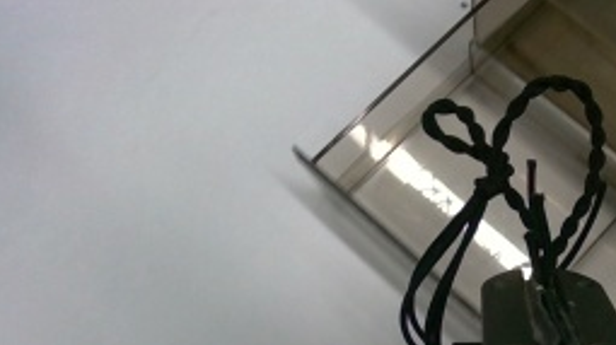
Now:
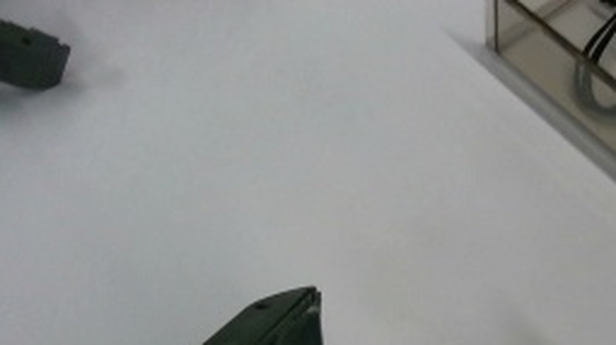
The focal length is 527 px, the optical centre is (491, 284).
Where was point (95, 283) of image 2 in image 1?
out of view
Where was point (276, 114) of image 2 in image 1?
[80, 315]
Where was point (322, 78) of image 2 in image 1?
[132, 258]
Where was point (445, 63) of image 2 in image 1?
[279, 222]
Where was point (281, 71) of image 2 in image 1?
[81, 253]
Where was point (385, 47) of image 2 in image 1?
[205, 205]
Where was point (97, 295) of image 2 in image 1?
out of view
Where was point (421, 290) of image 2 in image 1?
out of view
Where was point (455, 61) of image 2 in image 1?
[290, 217]
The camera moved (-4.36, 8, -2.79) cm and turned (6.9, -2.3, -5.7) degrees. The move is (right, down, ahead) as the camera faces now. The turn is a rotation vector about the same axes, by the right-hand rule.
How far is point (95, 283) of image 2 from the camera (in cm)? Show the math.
In image 1: out of view, so can't triangulate
Depth by eye ≈ 16.7 cm
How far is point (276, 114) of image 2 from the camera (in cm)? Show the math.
In image 1: (80, 315)
Lens distortion: small
Corrected for the turn = (80, 315) rotated by (-6.9, 2.3, 5.7) degrees = (105, 338)
Disparity in y = 338 - 114 = 224 px
Pixels from centre = 338 - 284 = 54 px
Depth = (focal length × move down - pixels from centre × move ahead) / disparity = (527 × 8 - 54 × (-2.79)) / 224 = (4216 - (-150.66)) / 224 = 4366.66 / 224 = 19.5 cm
